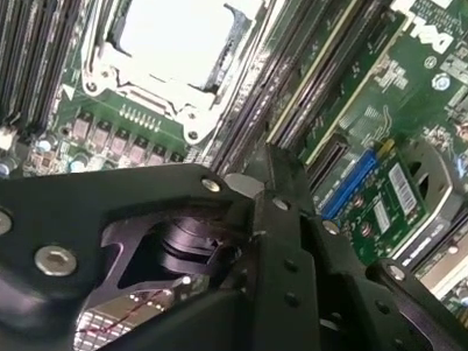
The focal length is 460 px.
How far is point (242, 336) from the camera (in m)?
0.07
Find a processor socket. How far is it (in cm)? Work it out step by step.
Location: (185, 13)
Opposite edges: (92, 8), (259, 49)
Span in the image = sqrt((259 - 92)**2 + (49 - 8)**2) = 172 px
Actual span ~ 7.8 cm
Distance from the camera = focal length * actual span / span in the image = 460 * 7.8 / 172 = 20.9 cm
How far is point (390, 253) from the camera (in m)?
0.19
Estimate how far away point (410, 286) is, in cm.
11.6
